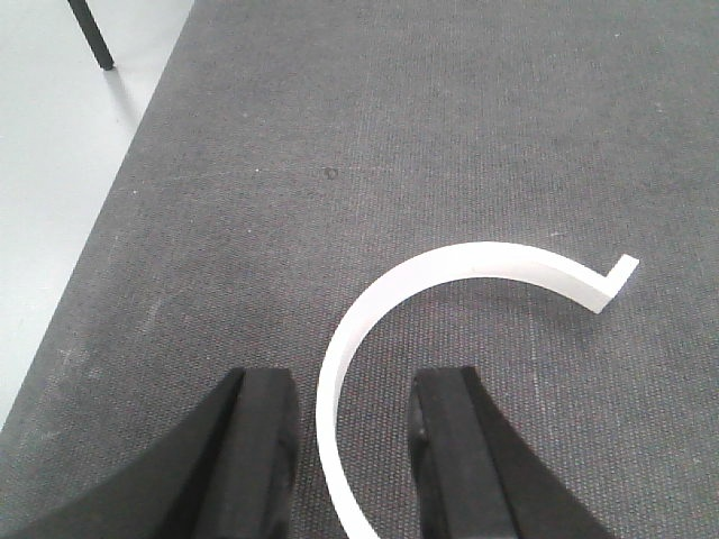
Between pixel (421, 299) and pixel (372, 182), which is nearer the lens?
pixel (421, 299)
Am I right that pixel (415, 210) is closer to the camera than pixel (161, 481), or not?
no
Check: pixel (424, 491) nearer than 67 millimetres to camera?
no
Which is at a greater distance from the camera, pixel (637, 239) or pixel (588, 62)?
pixel (588, 62)
Not the pixel distance, the real one: how far is pixel (372, 182) from pixel (637, 239) (mm)? A rough figure will do.
148
